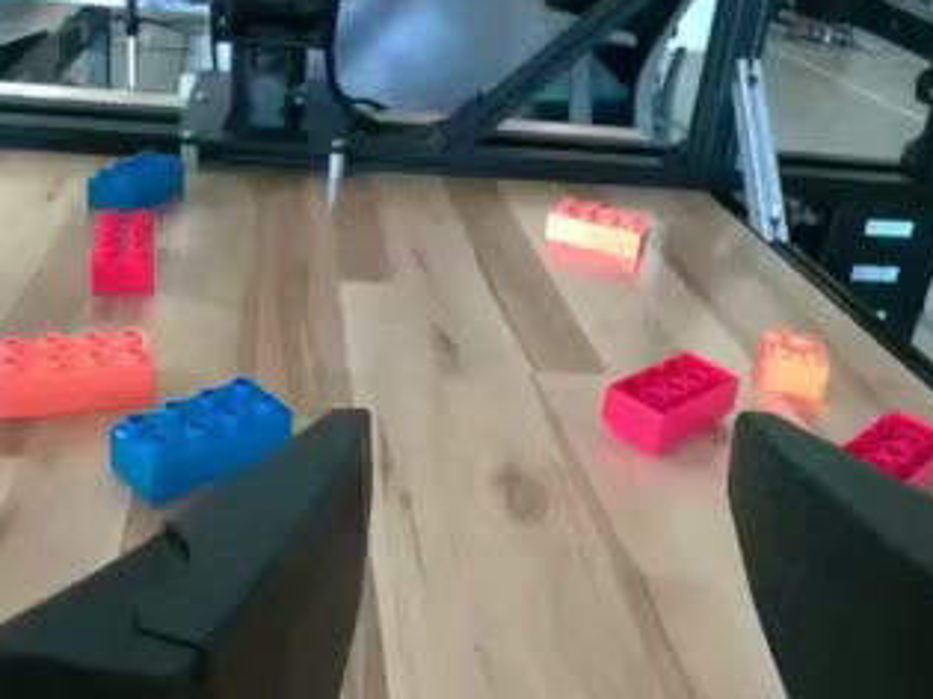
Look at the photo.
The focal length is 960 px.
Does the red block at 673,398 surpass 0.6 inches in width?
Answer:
Yes.
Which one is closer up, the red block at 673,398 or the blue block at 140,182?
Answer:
red block
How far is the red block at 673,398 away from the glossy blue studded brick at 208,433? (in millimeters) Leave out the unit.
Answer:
203
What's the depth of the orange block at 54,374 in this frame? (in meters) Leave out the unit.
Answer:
0.397
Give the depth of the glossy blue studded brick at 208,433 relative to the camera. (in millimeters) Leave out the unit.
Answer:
370
